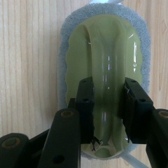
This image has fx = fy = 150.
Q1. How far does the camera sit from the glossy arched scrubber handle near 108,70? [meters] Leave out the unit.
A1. 0.091

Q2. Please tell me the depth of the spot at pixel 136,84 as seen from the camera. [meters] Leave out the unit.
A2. 0.090

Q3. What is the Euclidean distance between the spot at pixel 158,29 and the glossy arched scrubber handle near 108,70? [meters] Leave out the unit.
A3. 0.193

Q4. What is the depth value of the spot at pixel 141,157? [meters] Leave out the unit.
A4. 0.248

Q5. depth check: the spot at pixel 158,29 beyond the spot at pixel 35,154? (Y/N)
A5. Y

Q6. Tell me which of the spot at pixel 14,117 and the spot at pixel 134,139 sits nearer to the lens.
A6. spot at pixel 134,139

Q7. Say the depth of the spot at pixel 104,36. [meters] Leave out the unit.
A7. 0.091

